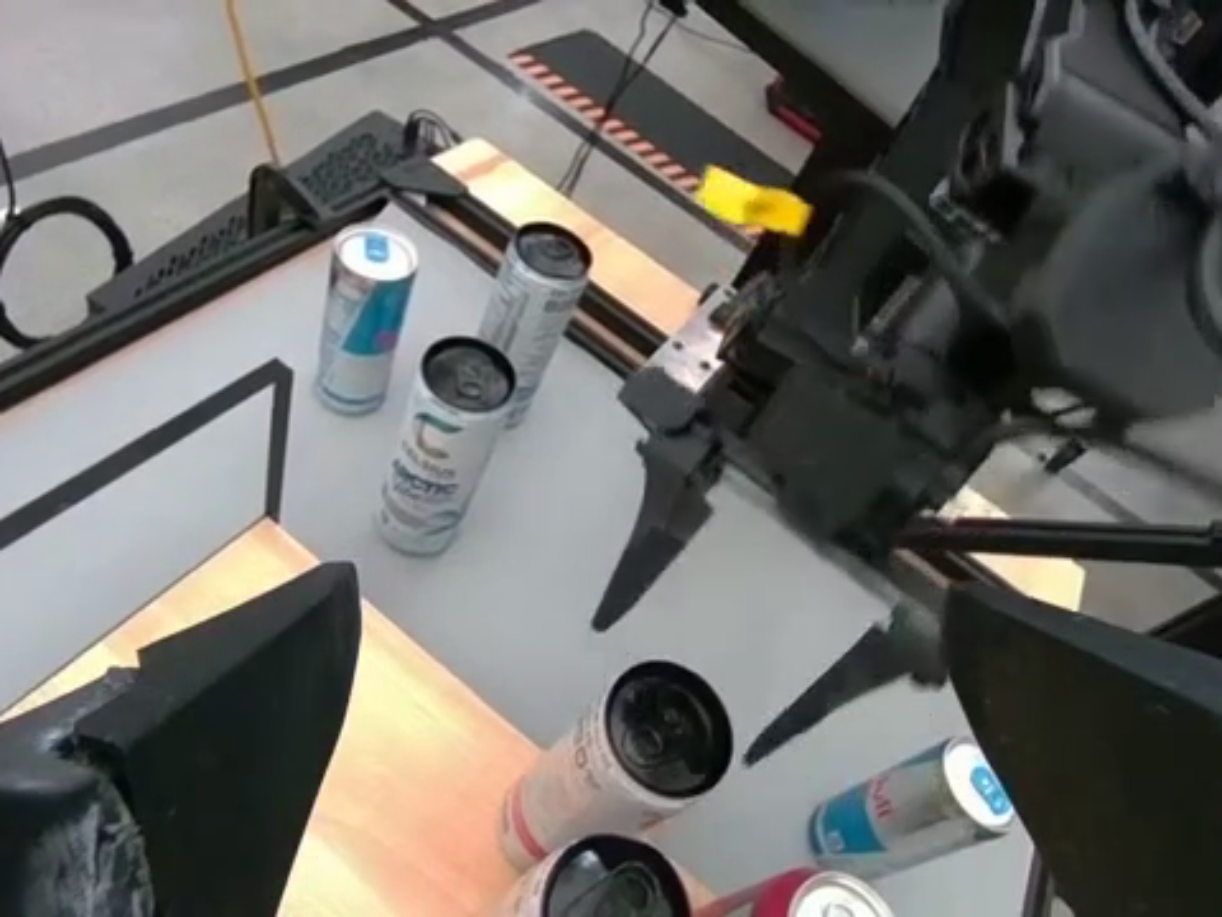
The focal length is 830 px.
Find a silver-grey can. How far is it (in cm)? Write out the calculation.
Location: (464, 385)
Edges: (401, 433), (488, 460)
Size in the image = sqrt((488 - 401)^2 + (460 - 433)^2) = 91 px
Actual size: about 5.2 cm
Depth = focal length * actual size / size in the image = 830 * 5.2 / 91 = 47.4 cm
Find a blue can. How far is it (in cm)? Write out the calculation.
Location: (372, 253)
Edges: (324, 315), (399, 326)
Size in the image = sqrt((399 - 324)^2 + (326 - 315)^2) = 76 px
Actual size: about 5.0 cm
Depth = focal length * actual size / size in the image = 830 * 5.0 / 76 = 54.6 cm
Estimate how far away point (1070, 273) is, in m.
0.230
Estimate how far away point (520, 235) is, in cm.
54.2
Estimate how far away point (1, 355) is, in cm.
146.5
